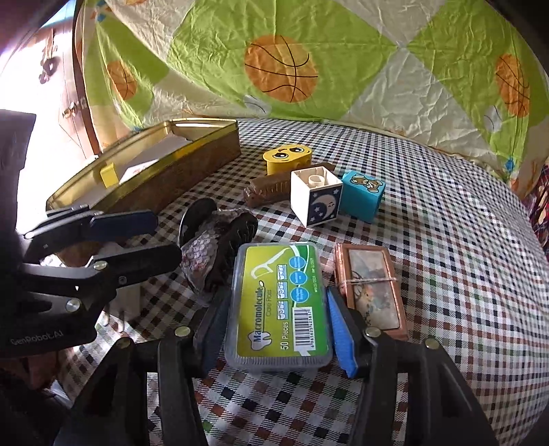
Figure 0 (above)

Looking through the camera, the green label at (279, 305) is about 10.0 cm away.
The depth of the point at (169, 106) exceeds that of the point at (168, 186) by 25.4 cm.
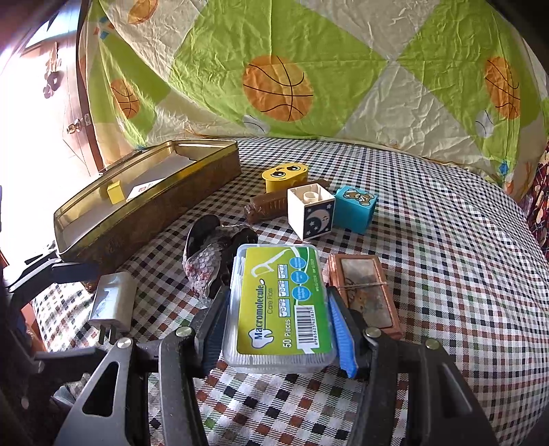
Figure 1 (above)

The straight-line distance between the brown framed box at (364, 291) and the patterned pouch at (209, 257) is 10.6 cm.
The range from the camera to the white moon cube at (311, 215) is 17.1 cm.
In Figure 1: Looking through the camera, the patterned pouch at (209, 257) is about 13.9 cm away.
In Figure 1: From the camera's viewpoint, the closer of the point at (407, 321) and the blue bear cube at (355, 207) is the point at (407, 321).
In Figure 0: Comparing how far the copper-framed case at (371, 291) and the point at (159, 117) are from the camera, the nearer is the copper-framed case at (371, 291).
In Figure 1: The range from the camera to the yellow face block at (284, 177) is 22.9 cm.
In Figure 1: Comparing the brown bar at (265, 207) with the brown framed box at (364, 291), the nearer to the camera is the brown framed box.
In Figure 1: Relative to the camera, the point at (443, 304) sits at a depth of 12.4 cm.
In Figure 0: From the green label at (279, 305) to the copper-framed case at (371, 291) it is 5.6 cm.
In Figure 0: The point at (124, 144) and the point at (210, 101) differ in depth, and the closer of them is the point at (124, 144).
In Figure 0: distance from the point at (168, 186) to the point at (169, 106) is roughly 44.3 cm
